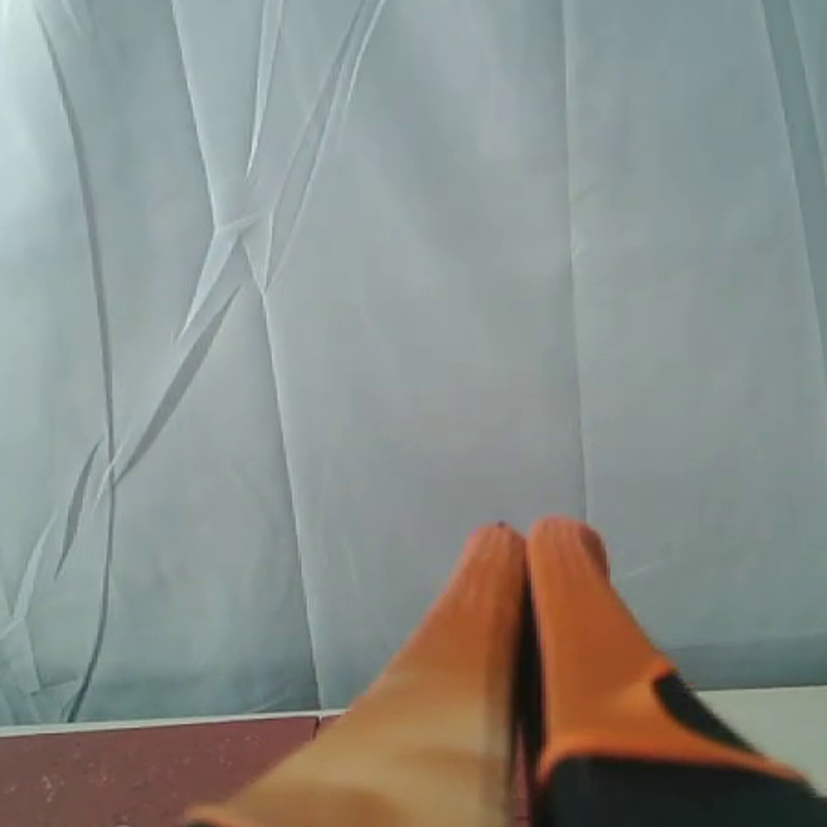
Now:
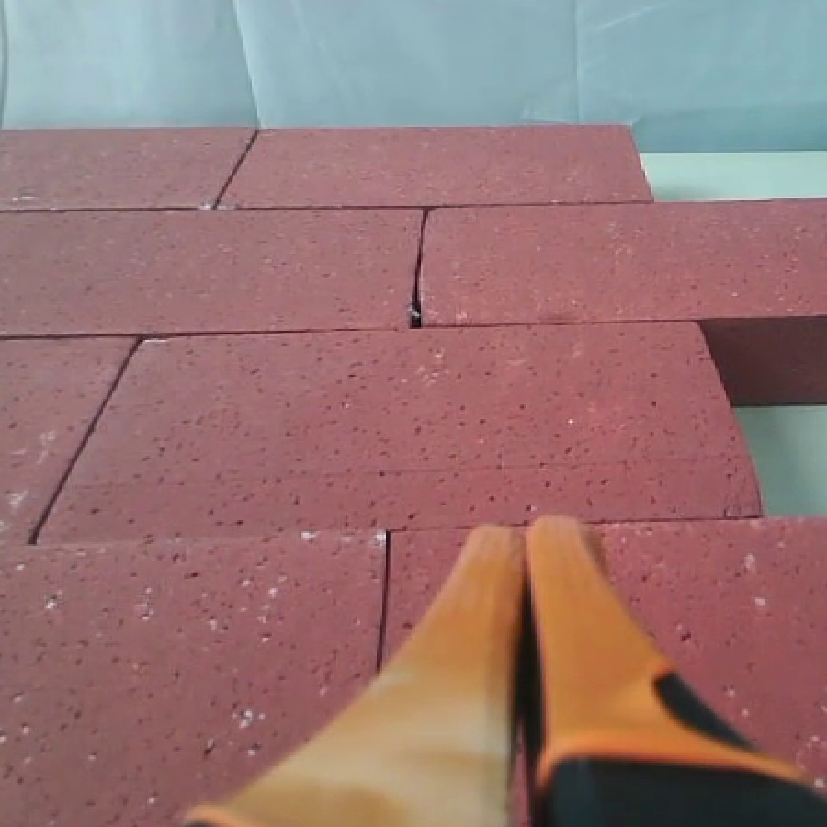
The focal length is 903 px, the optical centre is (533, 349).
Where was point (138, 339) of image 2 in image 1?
out of view
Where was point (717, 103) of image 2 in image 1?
[719, 637]
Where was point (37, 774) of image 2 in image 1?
out of view
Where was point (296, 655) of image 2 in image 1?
out of view
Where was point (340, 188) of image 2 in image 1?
hidden
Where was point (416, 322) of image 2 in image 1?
out of view
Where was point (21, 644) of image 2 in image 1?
out of view
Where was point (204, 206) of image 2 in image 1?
out of view
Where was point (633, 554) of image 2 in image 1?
out of view
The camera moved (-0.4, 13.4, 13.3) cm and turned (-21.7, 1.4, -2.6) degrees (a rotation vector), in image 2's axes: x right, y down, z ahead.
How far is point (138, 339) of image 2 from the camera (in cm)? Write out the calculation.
In image 1: out of view, so can't triangulate
Depth ≈ 38.2 cm
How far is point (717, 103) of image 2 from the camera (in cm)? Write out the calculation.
In image 1: (719, 637)
Lens distortion: small
Without the rotation = (719, 637) rotated by (21.7, -1.4, 2.6) degrees = (683, 292)
Disparity in y = 292 - 103 = 189 px
Pixels from centre = 292 - 349 = -57 px
Depth = (focal length × move down - pixels from centre × move ahead) / disparity = (903 × 13.4 - (-57) × 13.3) / 189 = (12100.2 - (-758.1)) / 189 = 12858.3 / 189 = 68.0 cm
